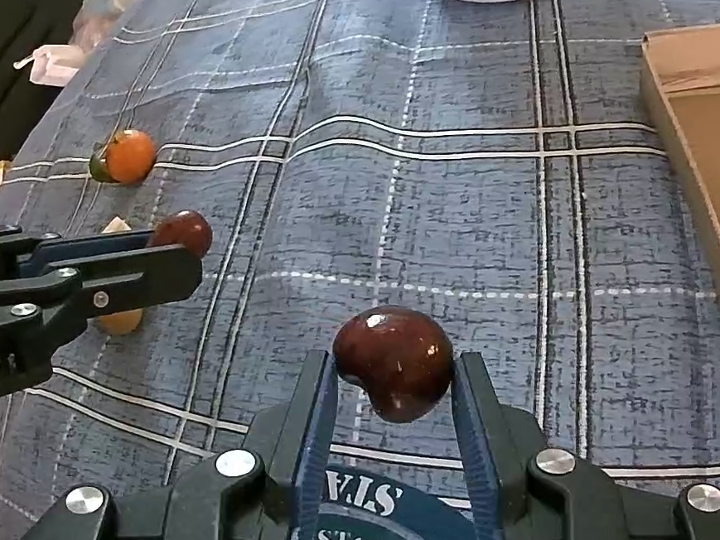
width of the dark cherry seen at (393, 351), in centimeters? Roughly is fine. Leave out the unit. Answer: 3
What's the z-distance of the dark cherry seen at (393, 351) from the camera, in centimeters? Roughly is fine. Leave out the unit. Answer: 12
